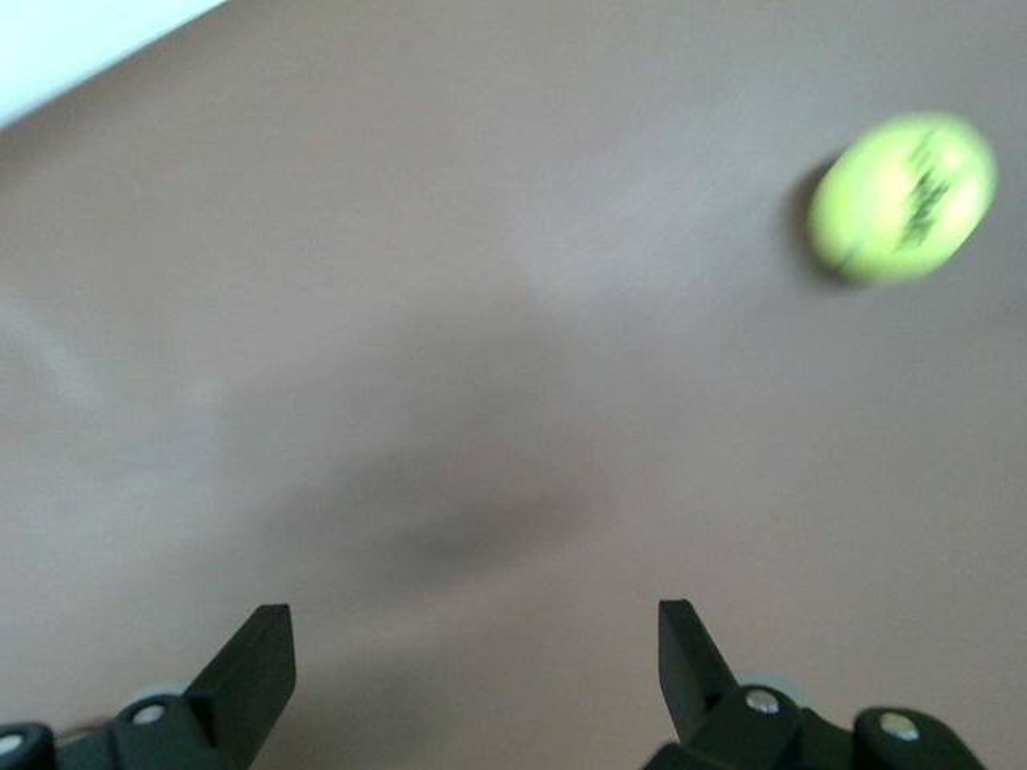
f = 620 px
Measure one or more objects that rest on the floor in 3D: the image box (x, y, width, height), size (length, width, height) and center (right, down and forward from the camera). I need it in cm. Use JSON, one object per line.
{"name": "yellow tennis ball", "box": [809, 114, 188, 168], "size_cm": [7.6, 6.3, 5.6], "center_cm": [17.5, -8.6, 29.0]}

